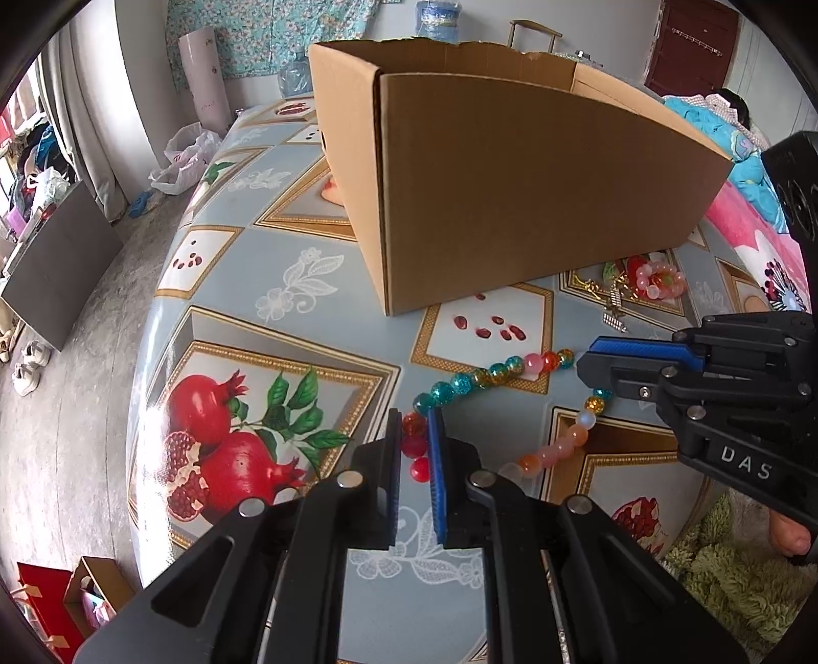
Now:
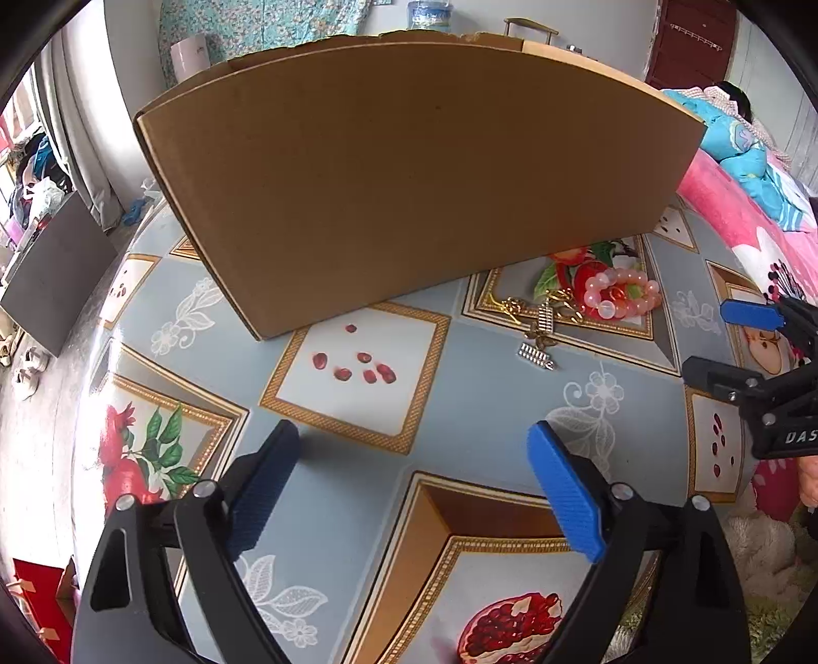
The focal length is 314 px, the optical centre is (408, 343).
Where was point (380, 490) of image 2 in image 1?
[534, 423]
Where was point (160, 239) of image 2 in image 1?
[235, 211]
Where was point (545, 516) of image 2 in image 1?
[640, 437]
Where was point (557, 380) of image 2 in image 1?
hidden
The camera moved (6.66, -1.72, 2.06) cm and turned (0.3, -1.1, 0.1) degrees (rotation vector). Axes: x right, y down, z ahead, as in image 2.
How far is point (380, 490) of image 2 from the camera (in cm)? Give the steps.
Match in image 1: (534, 423)
Lens distortion: too large to triangulate
Estimated depth ~ 10.3 cm
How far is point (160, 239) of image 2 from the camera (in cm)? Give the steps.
Match in image 1: (235, 211)
Lens distortion: too large to triangulate
Estimated depth ~ 17.7 cm
